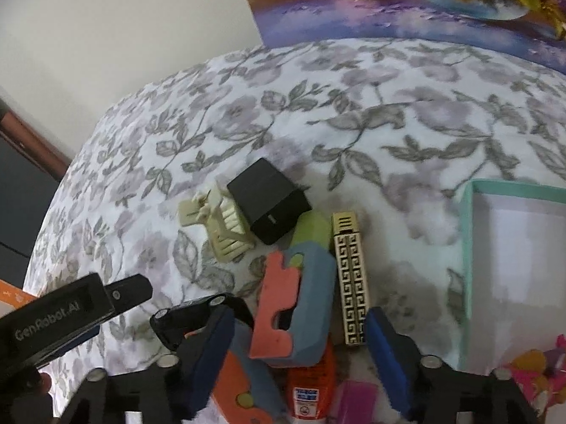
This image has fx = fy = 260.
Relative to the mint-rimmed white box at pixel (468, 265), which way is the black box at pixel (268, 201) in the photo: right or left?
left
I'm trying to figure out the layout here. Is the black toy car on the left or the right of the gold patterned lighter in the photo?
left
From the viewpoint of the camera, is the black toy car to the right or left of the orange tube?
left
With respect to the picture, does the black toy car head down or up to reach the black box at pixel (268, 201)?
up
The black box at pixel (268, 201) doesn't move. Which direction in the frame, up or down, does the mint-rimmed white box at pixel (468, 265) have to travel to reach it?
up
